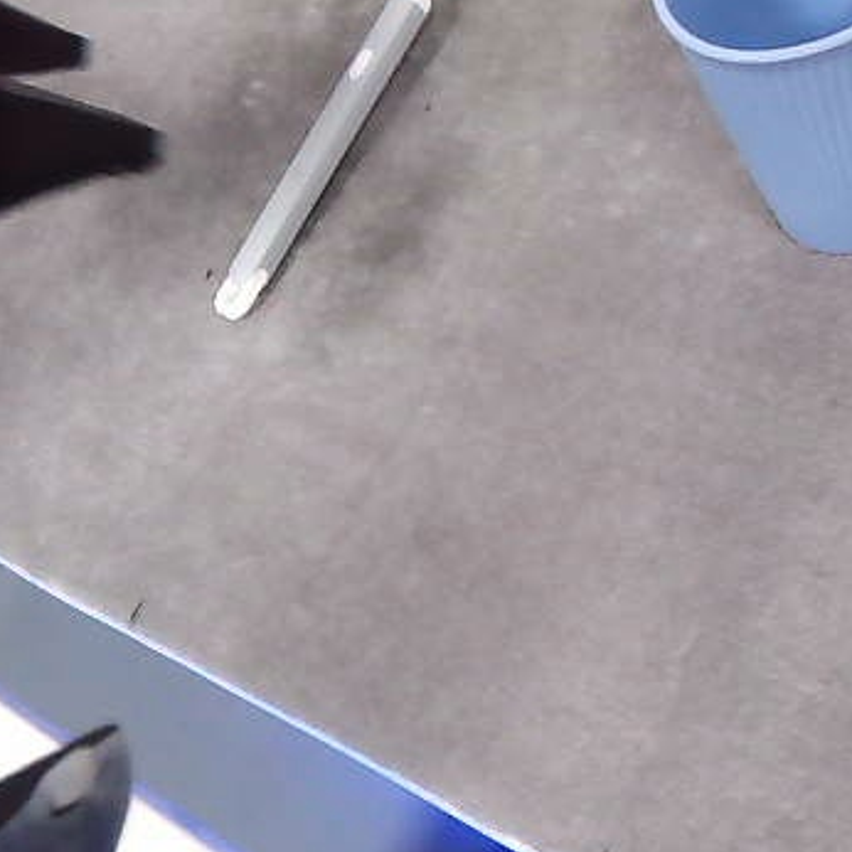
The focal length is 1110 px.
**Which gripper-frame move puts the fingers right at the cup @ (835,102) in centimetres? Digits only. Positive means right and down and forward.**
[+8.4, -7.4, +20.3]

